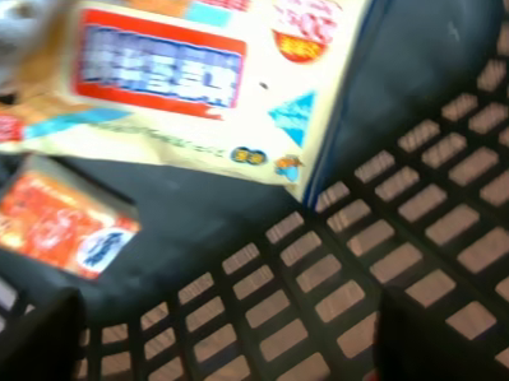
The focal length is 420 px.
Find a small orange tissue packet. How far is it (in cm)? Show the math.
Pixel: (60, 221)
Endpoints: (3, 193), (116, 253)
Apparent size = sqrt((116 - 3)^2 + (253 - 193)^2) = 128 px
Real size ≈ 7.2 cm
Depth = focal length * real size / apparent size = 420 * 7.2 / 128 = 23.6 cm
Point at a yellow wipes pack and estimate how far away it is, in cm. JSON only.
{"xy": [183, 73], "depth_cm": 20.6}
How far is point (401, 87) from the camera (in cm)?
28.4
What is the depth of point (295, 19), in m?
0.209
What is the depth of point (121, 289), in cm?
28.8
